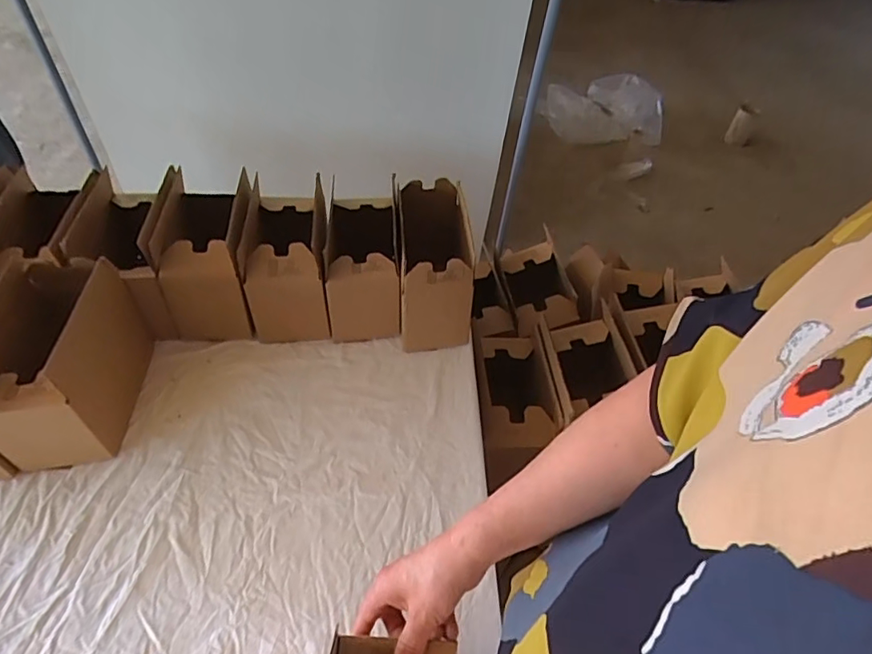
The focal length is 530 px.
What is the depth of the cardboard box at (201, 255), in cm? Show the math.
Edge pixels: (180, 169), (184, 338)
Real size ≈ 26.1 cm
Size in pixels = √((184 - 180)² + (338 - 169)²) = 169 px
Distance = focal length · real size / size in pixels = 530 · 26.1 / 169 = 81.9 cm
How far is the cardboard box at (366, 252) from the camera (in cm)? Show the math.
Edge pixels: (332, 181), (338, 342)
Real size ≈ 25.4 cm
Size in pixels = √((338 - 332)² + (342 - 181)²) = 161 px
Distance = focal length · real size / size in pixels = 530 · 25.4 / 161 = 83.6 cm
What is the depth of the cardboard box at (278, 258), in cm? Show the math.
Edge pixels: (256, 174), (262, 342)
Real size ≈ 26.2 cm
Size in pixels = √((262 - 256)² + (342 - 174)²) = 168 px
Distance = focal length · real size / size in pixels = 530 · 26.2 / 168 = 82.7 cm
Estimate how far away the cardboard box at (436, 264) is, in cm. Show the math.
Edge pixels: (435, 180), (439, 349)
Real size ≈ 26.7 cm
Size in pixels = √((439 - 435)² + (349 - 180)²) = 169 px
Distance = focal length · real size / size in pixels = 530 · 26.7 / 169 = 83.7 cm
